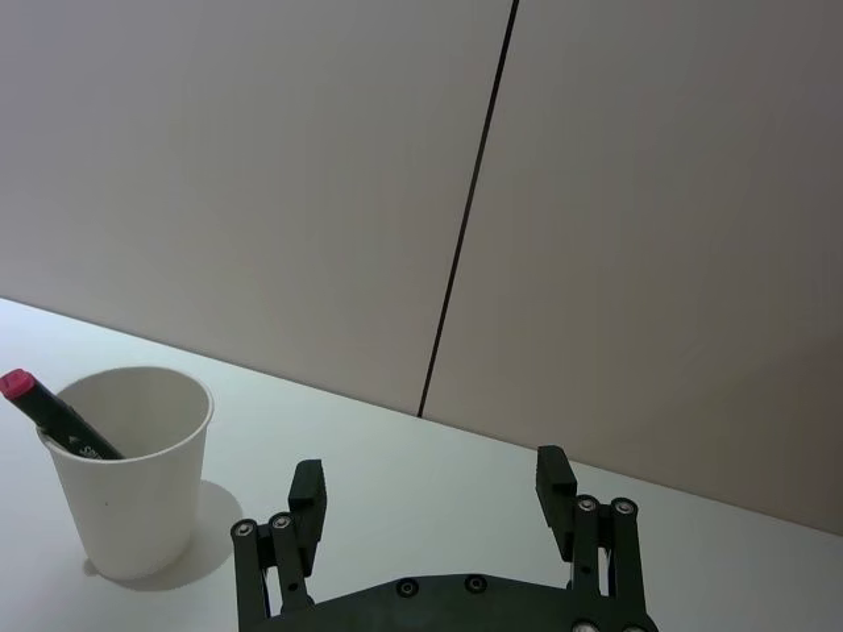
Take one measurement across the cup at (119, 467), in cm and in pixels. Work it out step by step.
Actual size ≈ 12.8 cm
Opposite edges: (103, 574), (135, 367)
Size in the image = √((135 - 103)² + (574 - 367)²) = 209 px
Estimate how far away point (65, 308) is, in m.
0.56
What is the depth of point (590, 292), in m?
0.43
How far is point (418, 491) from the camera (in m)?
0.44
